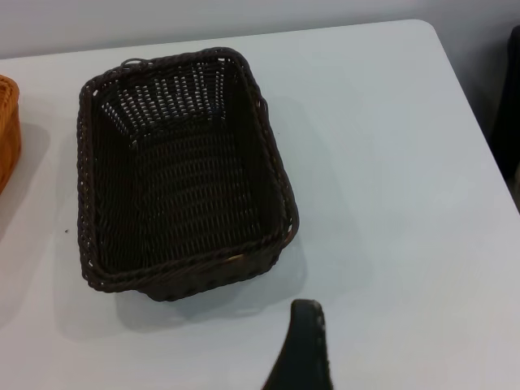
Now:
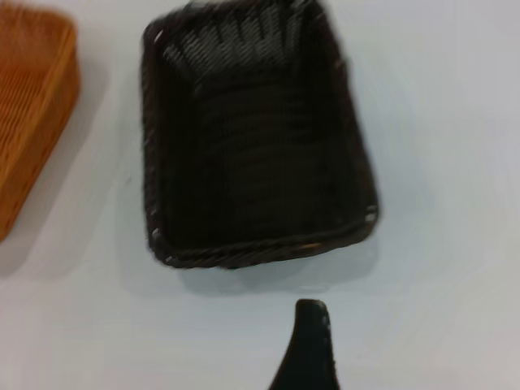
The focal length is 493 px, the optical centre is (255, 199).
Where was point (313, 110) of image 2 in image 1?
[241, 153]
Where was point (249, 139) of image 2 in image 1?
[184, 182]
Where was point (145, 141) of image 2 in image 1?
[80, 183]
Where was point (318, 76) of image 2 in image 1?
[242, 121]
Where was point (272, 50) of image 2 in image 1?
[201, 105]
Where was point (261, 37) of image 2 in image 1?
[189, 93]
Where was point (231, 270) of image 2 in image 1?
[168, 302]
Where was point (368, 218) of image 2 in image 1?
[289, 229]
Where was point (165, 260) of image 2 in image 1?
[99, 286]
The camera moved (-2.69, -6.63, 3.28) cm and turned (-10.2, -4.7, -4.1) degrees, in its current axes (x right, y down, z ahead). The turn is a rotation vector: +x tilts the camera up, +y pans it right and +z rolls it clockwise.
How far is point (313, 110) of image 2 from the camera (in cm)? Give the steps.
Same point in image 1: (241, 153)
Lens distortion: small
Corrected for the turn = (241, 153) rotated by (10.2, 4.7, 4.1) degrees = (288, 62)
Parallax in y = 62 − 110 = -48 px
Pixels from centre = 62 − 199 = -137 px
Depth = (focal length × move down − pixels from centre × move ahead) / parallax = (493 × (-6.63) − (-137) × 3.28) / (-48) = (-3268.59 − (-449.36)) / (-48) = -2819.23 / (-48) = 58.7 cm
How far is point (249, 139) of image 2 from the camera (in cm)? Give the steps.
Same point in image 1: (184, 182)
Lens distortion: small
Corrected for the turn = (184, 182) rotated by (10.2, 4.7, 4.1) degrees = (228, 89)
Parallax in y = 89 − 139 = -50 px
Pixels from centre = 89 − 199 = -110 px
Depth = (focal length × move down − pixels from centre × move ahead) / parallax = (493 × (-6.63) − (-110) × 3.28) / (-50) = (-3268.59 − (-360.8)) / (-50) = -2907.79 / (-50) = 58.2 cm
